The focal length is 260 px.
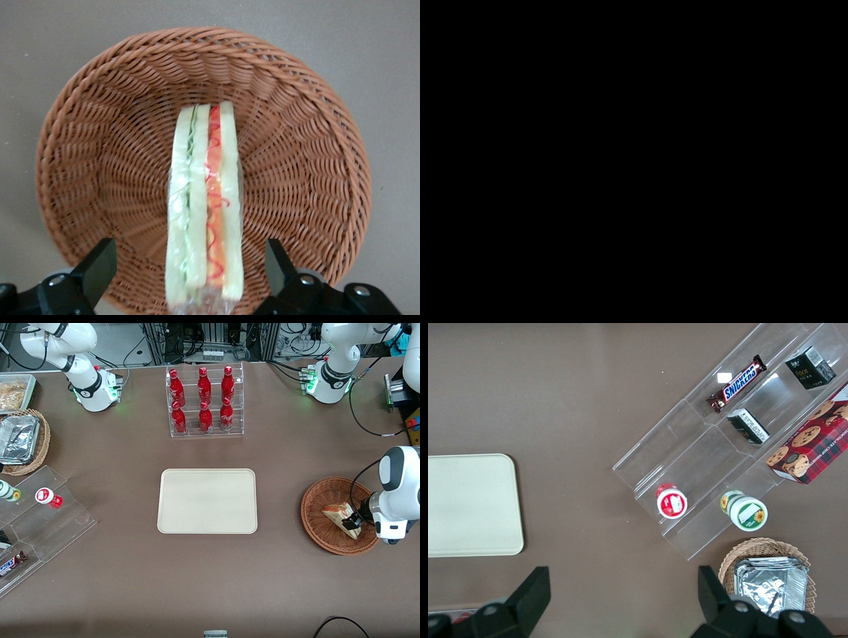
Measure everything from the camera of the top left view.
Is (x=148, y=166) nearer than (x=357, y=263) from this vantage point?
Yes

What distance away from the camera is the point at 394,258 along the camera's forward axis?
28.3cm

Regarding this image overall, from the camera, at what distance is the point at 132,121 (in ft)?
0.819

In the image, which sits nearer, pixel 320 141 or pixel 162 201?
pixel 320 141

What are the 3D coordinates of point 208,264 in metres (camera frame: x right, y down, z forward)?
(-0.002, 0.064, 0.158)

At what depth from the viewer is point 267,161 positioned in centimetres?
24.7

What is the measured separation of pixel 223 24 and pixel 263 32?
0.036 metres

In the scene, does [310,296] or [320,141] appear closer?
[310,296]

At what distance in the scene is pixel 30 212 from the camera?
30.3 cm

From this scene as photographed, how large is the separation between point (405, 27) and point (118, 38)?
253 millimetres

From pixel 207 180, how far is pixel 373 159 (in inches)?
7.08

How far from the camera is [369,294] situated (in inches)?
3.62

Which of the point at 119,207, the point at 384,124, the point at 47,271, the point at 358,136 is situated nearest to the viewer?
the point at 358,136

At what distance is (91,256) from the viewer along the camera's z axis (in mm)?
125

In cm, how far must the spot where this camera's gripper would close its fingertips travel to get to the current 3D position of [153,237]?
13.8

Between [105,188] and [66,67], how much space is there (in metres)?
0.128

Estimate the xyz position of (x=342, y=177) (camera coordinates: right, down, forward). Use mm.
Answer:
(109, 14, 210)

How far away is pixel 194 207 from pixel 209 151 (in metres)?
0.044

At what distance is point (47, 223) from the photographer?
241mm

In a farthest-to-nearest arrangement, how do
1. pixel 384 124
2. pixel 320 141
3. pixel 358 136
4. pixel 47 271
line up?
pixel 47 271 > pixel 384 124 > pixel 320 141 > pixel 358 136

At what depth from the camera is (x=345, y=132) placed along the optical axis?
7.48 inches

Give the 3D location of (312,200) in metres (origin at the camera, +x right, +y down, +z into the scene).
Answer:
(0.100, 0.039, 0.252)

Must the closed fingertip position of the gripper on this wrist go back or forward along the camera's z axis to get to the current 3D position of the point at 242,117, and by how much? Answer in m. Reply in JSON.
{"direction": "forward", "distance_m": 0.072}

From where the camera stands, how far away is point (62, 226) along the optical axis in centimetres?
24.9

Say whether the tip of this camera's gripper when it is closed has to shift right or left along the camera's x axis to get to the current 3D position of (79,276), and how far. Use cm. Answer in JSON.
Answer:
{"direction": "left", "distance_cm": 4.7}

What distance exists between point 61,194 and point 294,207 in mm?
230

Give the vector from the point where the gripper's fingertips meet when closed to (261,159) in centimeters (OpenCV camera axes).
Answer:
(6.1, -5.4, 8.4)
